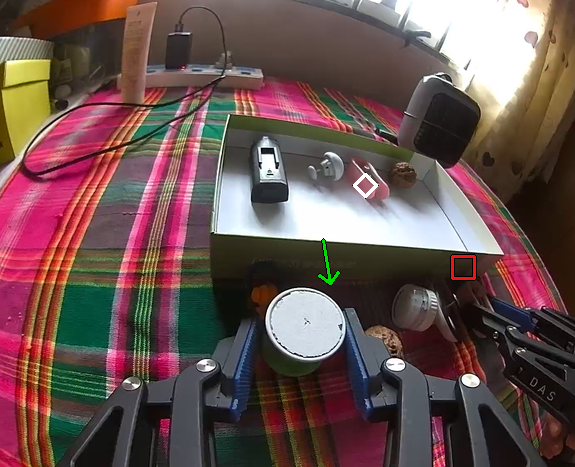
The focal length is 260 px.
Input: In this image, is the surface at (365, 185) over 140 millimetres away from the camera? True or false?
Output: True
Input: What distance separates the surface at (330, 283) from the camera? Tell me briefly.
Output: Depth: 152 millimetres.
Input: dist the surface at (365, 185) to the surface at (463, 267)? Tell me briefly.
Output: roughly 112 millimetres
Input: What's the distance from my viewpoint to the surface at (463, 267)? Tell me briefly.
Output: Close to 170 millimetres.
